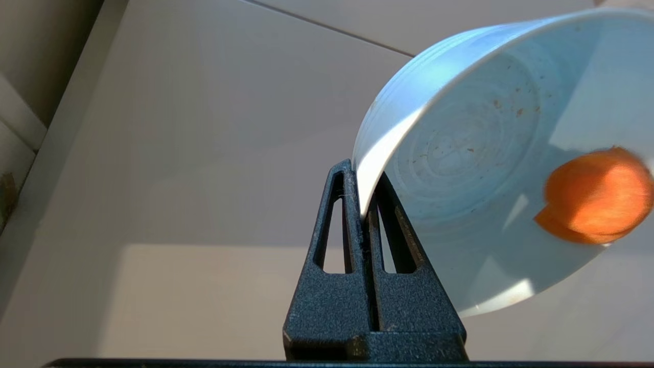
Question: Which one is more in the foreground, the orange carrot slice at x=596, y=197 or point x=193, y=215?
Answer: orange carrot slice at x=596, y=197

Question: For this image, is the camera closer to point x=267, y=269 or not, when compared with the pale blue bowl at x=475, y=168? Write 1 for yes and 0 for no.
Answer: 0

Question: What's the depth of point x=356, y=27 in this frame (cm)? Digits only.
Answer: 34.4

Question: Does point x=196, y=301 appear closer to the camera than point x=348, y=134 in this picture? Write 1 for yes and 0 for no.
Answer: 1

Question: Give me the depth of point x=258, y=80. (in cm) Digits only.
Answer: 27.5

Question: How much distance separates the camera from point x=585, y=274 (cm)? Digits only.
Answer: 35.4

Question: distance from point x=258, y=80 to the orange carrot slice at x=596, y=197 (cm)? Digits only.
Answer: 23.9

